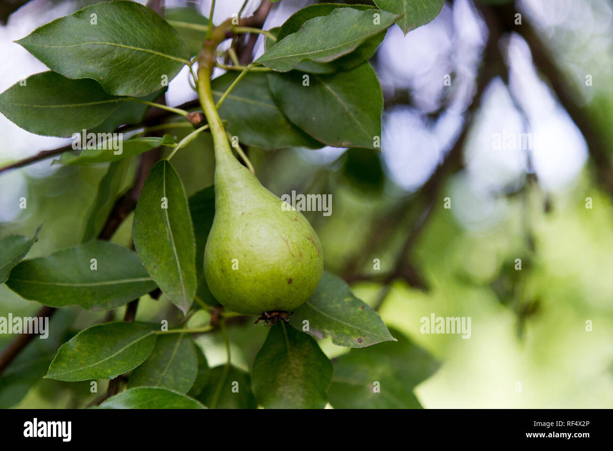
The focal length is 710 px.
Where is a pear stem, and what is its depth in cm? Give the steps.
Pixel: (208, 94)
Endpoints: (211, 29), (219, 162)
Apparent span = sqrt((219 - 211)**2 + (162 - 29)**2) = 133 px
Real span ~ 5.9 cm
Distance = focal length * real span / apparent span = 710 * 5.9 / 133 = 31.5 cm
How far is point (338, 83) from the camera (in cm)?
32.4
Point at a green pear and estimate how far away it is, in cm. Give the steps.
Pixel: (258, 245)
Endpoints: (218, 142), (286, 310)
Apparent span = sqrt((286 - 218)**2 + (310 - 142)**2) = 181 px
Real span ~ 7.0 cm
Distance = focal length * real span / apparent span = 710 * 7.0 / 181 = 27.5 cm
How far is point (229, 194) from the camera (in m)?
0.288
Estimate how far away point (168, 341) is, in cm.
33.8
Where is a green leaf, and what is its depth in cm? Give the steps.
Pixel: (82, 279)
Endpoints: (6, 282), (148, 275)
Apparent span = sqrt((148 - 6)**2 + (282 - 275)**2) = 142 px
Real span ~ 6.8 cm
Distance = focal length * real span / apparent span = 710 * 6.8 / 142 = 34.0 cm
